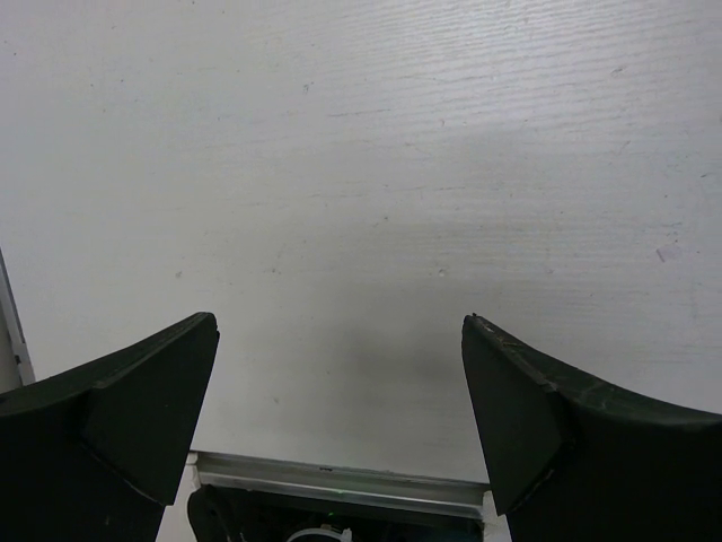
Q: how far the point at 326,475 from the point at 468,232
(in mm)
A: Approximately 190 millimeters
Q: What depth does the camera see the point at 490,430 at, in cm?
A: Approximately 11.9 centimeters
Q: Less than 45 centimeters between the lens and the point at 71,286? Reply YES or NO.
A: YES
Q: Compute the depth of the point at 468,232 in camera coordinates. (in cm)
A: Approximately 23.4 centimeters
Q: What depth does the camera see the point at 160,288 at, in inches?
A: Approximately 11.6 inches
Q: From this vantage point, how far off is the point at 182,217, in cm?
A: Approximately 27.8 centimeters
